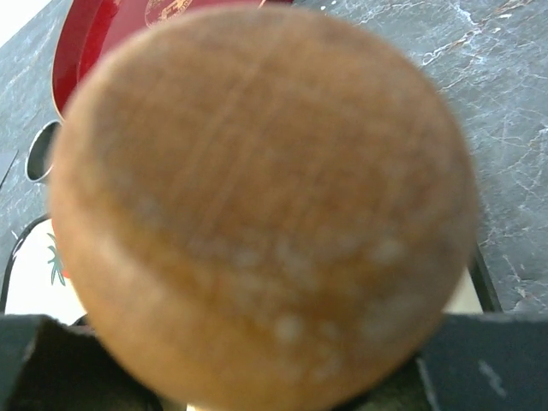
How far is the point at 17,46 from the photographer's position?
0.54 m

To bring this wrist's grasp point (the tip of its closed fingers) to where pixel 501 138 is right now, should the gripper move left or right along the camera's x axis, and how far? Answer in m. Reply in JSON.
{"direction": "right", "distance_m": 0.109}

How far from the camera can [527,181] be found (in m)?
0.15

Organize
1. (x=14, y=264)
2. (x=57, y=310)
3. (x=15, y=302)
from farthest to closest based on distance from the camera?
(x=14, y=264) → (x=15, y=302) → (x=57, y=310)

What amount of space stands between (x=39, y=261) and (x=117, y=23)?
0.25m

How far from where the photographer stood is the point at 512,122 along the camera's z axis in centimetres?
16.2

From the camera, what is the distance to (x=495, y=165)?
0.16m

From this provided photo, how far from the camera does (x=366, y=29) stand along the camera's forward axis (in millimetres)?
215

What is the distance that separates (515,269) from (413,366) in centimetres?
13.6

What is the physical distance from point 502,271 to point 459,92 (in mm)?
83

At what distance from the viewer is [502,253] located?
148mm

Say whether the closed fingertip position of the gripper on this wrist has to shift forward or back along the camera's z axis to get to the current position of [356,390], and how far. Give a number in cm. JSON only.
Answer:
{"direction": "back", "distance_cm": 11.7}

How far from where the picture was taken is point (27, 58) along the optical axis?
1.636 feet

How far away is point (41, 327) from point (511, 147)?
6.90 inches

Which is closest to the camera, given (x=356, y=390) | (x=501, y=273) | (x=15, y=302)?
(x=356, y=390)

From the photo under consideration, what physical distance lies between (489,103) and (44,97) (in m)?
0.46

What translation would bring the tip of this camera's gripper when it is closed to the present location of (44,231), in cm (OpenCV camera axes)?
(-19.8, 0.7, 17.6)

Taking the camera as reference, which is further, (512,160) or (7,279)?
(7,279)

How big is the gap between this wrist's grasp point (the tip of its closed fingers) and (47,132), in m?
0.27

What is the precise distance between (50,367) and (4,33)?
77.6cm

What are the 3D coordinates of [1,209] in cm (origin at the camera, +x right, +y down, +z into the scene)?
(-31.2, 0.4, 39.3)

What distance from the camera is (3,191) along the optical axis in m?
0.40

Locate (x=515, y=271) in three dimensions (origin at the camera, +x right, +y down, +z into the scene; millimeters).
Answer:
(88, 24, 145)

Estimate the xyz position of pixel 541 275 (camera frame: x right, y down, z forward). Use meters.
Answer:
(0.095, 0.025, 0.141)

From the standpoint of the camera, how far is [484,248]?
0.498 ft

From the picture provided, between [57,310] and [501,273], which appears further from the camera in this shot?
[57,310]

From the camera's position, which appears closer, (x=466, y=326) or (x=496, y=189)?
(x=466, y=326)
